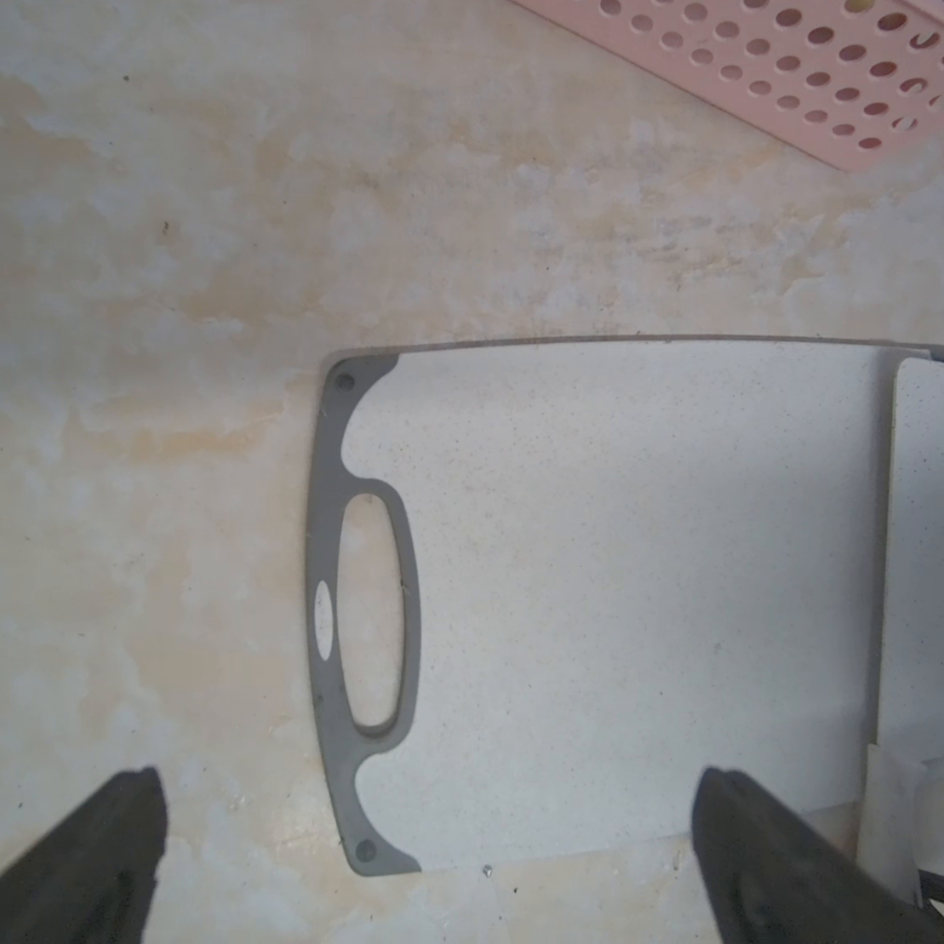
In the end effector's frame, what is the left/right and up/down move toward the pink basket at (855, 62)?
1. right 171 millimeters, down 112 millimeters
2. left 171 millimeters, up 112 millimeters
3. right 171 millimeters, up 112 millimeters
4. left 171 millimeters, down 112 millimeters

3.

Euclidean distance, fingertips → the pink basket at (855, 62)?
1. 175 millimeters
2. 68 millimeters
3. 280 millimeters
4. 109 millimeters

3.

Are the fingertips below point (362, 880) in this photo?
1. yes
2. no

2.

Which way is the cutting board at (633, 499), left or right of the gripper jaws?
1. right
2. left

1.

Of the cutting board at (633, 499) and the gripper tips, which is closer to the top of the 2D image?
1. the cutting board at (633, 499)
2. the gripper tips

1.

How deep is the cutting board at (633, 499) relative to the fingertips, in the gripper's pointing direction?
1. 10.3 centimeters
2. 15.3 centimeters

2.

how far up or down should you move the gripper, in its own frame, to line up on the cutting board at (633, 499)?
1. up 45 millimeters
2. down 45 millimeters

2.

